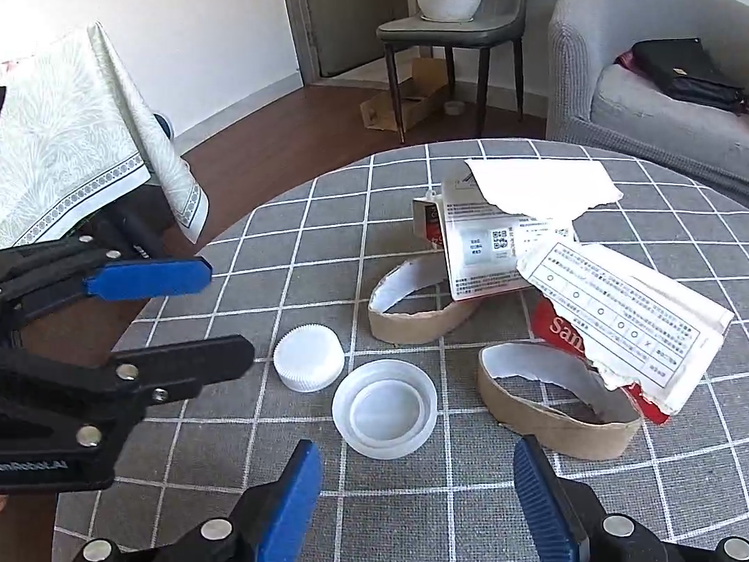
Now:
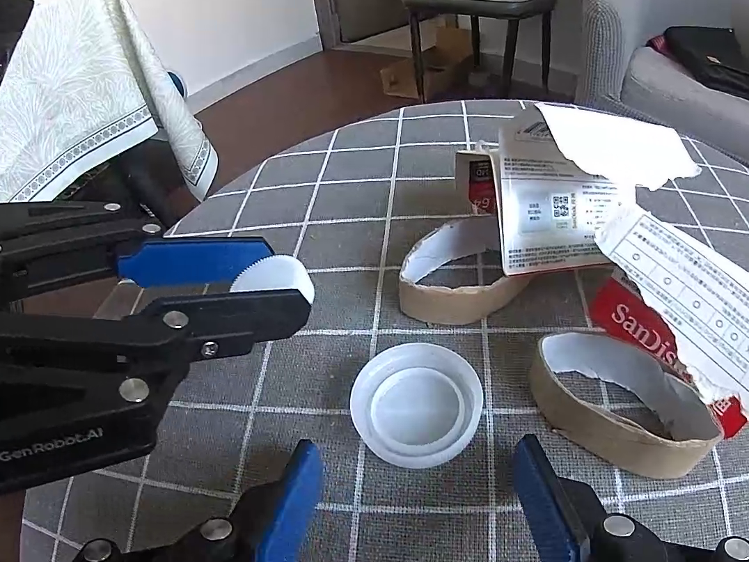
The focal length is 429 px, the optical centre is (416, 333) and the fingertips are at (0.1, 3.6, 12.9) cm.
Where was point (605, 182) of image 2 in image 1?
[529, 217]
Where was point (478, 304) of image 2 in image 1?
[434, 326]
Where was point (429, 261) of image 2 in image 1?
[394, 293]
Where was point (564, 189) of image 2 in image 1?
[502, 224]
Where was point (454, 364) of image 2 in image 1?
[415, 375]
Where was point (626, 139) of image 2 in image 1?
[549, 179]
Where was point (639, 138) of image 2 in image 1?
[561, 176]
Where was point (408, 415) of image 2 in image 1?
[380, 418]
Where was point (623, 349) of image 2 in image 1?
[559, 355]
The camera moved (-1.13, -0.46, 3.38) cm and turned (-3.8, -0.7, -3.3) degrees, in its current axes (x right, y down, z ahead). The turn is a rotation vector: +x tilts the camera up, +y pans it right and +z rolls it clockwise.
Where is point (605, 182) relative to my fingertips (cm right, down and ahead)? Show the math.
Match in image 1: (529, 217)
Lens distortion: too large to triangulate
Depth: about 15.3 cm
Right of the camera: about 7.6 cm
Down from the camera: about -6.1 cm
Offset = (right, down, depth) - fingertips = (7.6, -6.1, 15.3) - (0.1, 3.6, 12.9) = (7.5, -9.7, 2.4) cm
Between the fingers? no
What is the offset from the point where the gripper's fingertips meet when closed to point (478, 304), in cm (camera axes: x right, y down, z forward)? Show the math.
Match in image 1: (434, 326)
Lens distortion: small
With the camera's turn undone = (434, 326) rotated by (3.8, 0.7, 3.3) degrees = (441, 299)
Disparity in x = 441 - 478 = -37 px
Pixels from centre = 441 - 416 = 25 px
Depth = (focal length * move right - pixels from centre * move ahead) / disparity = (429 * (-1.13) - 25 * 3.38) / (-37) = (-484.77 - 84.5) / (-37) = -569.27 / (-37) = 15.4 cm
Right of the camera = (x - centre x) * depth / focal length = (478 - 416) * 15.4 / 429 = 2.2 cm
Down from the camera = (y - centre y) * depth / focal length = (304 - 333) * 15.4 / 429 = -1.0 cm
Offset = (right, down, depth) - fingertips = (2.2, -1.0, 15.4) - (0.1, 3.6, 12.9) = (2.1, -4.6, 2.5) cm
Between the fingers? no
